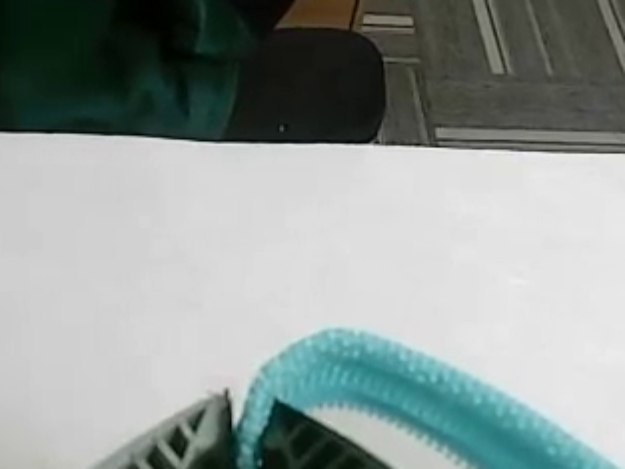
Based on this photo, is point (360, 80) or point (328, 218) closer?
point (328, 218)

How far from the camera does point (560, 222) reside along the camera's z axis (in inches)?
14.32

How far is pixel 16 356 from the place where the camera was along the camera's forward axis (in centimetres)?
30.3

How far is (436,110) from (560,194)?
1.102 metres

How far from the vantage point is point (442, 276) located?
0.343 meters

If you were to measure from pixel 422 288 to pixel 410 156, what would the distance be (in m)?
0.058

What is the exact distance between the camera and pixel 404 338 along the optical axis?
1.079ft

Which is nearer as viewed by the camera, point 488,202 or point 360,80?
point 488,202

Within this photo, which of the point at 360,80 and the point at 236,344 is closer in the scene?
the point at 236,344

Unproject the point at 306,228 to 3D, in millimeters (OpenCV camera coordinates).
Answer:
(-2, -2, 343)

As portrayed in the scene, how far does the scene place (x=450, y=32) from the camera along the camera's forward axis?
5.051 ft

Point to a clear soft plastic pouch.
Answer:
[486, 448]

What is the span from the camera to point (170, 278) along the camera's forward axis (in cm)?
32.4

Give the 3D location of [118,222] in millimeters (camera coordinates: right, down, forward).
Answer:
(-72, -4, 331)

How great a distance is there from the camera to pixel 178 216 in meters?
0.336

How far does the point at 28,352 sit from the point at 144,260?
5.1cm

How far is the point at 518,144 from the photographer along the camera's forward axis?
1444 mm

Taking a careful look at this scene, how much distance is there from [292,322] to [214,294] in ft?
0.098
